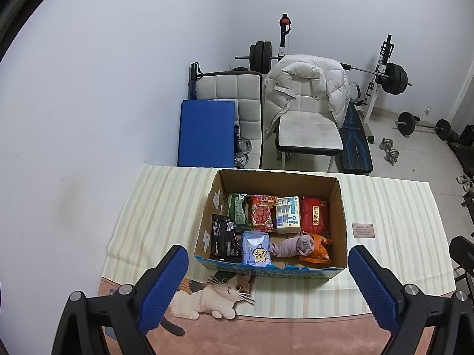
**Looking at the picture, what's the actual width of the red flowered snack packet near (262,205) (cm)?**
6.3 cm

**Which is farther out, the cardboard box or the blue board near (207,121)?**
the blue board

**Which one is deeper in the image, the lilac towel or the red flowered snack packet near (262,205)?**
the red flowered snack packet

